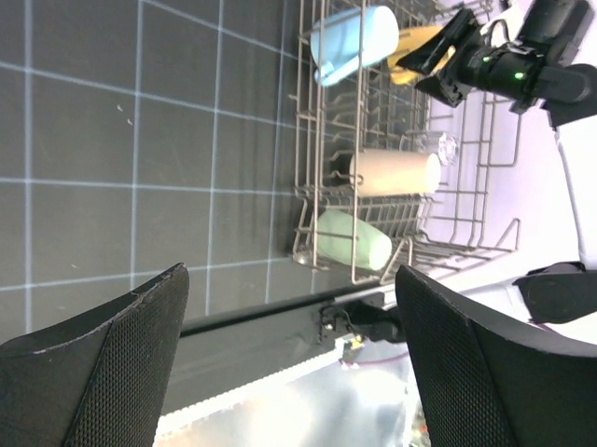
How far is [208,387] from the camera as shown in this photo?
53.4cm

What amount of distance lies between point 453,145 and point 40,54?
0.664 m

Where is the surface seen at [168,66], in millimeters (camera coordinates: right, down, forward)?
(-162, -196, 448)

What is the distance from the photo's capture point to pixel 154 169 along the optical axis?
45.1cm

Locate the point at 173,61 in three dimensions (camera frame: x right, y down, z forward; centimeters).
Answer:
(-15.6, -20.4, 45.1)

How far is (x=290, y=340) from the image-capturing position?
0.639 m

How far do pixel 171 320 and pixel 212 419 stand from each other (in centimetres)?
49.8

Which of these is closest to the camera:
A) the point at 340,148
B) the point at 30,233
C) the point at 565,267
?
the point at 30,233

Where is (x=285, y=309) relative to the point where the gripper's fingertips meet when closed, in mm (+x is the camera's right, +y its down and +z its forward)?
(-20, 127, 482)

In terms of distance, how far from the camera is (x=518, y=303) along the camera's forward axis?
477 mm

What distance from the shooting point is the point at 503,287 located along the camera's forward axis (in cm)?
49.6

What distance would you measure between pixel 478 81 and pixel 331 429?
2.262ft

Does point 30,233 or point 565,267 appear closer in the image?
point 30,233

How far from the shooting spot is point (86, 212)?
404mm

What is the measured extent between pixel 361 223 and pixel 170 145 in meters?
0.290

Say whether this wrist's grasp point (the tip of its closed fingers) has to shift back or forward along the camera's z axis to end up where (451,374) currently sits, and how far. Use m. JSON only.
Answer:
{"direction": "back", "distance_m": 0.054}

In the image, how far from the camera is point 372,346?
0.813 meters

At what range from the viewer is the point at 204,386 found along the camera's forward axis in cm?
52.9

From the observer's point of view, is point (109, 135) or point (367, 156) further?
point (367, 156)

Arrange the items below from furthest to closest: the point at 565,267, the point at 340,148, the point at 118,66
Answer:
the point at 340,148 → the point at 565,267 → the point at 118,66

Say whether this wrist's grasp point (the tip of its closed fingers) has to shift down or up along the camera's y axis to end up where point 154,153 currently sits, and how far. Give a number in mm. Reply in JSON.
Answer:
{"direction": "up", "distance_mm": 107}

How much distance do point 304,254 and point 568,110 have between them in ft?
1.292

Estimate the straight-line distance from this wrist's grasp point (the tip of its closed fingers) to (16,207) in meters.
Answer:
0.352

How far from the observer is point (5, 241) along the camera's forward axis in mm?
358

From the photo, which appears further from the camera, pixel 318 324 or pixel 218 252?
pixel 318 324

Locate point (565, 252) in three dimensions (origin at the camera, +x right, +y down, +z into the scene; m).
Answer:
(0.524, 0.054, 0.712)

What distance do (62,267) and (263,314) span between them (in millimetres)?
302
